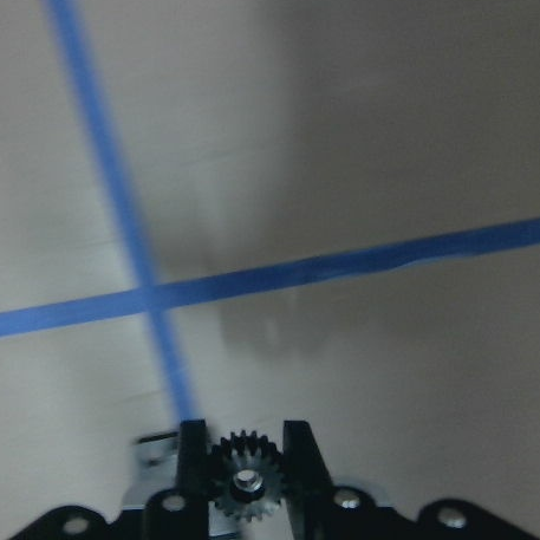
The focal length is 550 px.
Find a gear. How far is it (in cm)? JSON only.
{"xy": [247, 460], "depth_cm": 14.6}
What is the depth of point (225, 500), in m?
0.142
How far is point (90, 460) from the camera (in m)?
0.225
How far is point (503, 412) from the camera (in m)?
0.212
